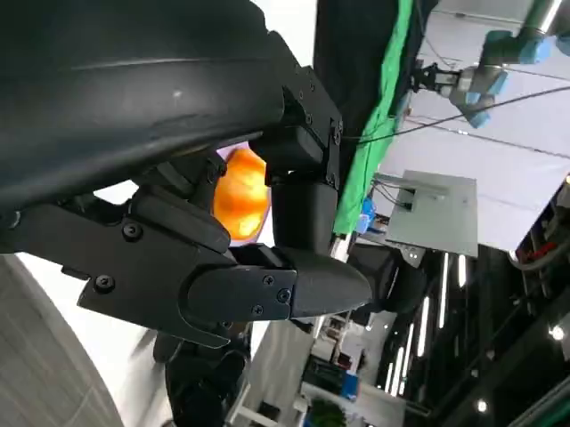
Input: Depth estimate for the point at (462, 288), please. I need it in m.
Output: It's 5.41 meters away.
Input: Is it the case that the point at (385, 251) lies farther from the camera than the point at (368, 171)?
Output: Yes
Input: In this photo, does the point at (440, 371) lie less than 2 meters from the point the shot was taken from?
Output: No
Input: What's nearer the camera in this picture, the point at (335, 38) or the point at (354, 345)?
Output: The point at (335, 38) sits closer.
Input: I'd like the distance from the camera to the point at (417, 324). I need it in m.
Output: I'd say 5.81 meters.
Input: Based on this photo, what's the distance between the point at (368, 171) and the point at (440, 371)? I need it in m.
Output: My estimate is 5.39 meters.
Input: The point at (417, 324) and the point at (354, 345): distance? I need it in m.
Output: About 1.11 meters.
